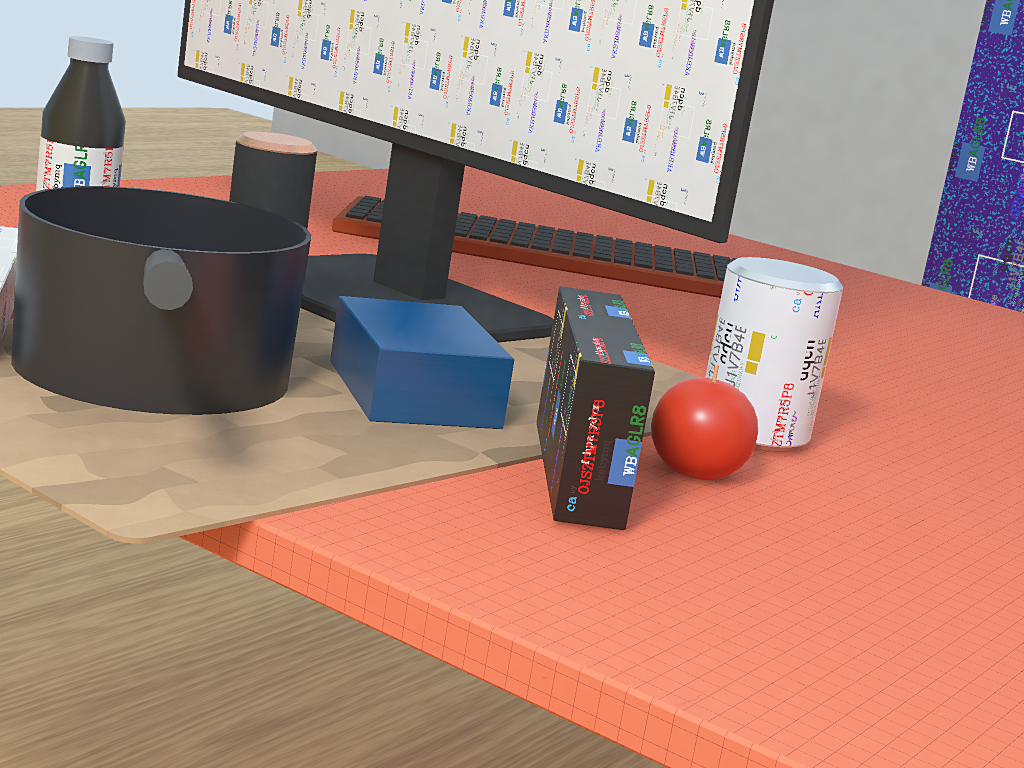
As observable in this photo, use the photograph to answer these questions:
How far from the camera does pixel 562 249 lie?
1.535 m

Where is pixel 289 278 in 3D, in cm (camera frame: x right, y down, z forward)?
(-12.9, -6.1, 97.9)

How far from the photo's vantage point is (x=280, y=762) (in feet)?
6.565

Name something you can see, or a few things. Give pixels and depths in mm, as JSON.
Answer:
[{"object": "keyboard", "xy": [561, 250], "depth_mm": 1530}, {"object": "box", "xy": [420, 363], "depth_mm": 995}]

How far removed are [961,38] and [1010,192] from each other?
3.051 meters

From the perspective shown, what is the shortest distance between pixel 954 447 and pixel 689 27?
0.342m

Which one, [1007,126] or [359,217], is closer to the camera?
[359,217]

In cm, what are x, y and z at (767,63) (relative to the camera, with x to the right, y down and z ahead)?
(76.8, -96.3, 508.1)

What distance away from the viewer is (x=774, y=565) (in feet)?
2.884

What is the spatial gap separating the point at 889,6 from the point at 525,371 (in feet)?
12.847

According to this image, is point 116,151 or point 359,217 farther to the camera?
point 359,217

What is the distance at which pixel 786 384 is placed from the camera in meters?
1.055

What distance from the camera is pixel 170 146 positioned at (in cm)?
609.8

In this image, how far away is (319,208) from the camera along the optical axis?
5.354ft

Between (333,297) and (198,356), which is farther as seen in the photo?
(333,297)

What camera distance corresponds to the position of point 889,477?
1.065 metres

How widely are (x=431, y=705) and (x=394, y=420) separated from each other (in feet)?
4.157

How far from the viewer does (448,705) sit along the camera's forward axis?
2.211 metres
